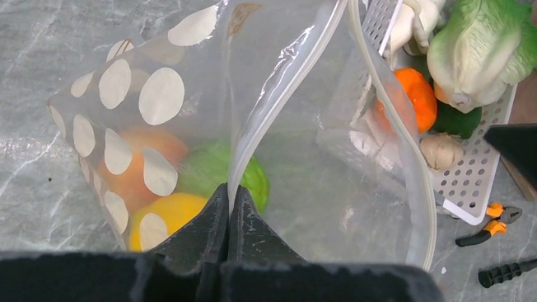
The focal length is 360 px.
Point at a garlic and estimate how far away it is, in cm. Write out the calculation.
Position in the image: (441, 148)
Endpoints: (434, 135), (450, 166)
Apparent size = sqrt((450 - 434)^2 + (166 - 135)^2) = 35 px
True size ≈ 4.4 cm
Depth = focal length * true size / apparent size = 360 * 4.4 / 35 = 45.3 cm
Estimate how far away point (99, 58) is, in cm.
34.5
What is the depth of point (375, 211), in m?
0.452
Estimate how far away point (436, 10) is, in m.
0.434
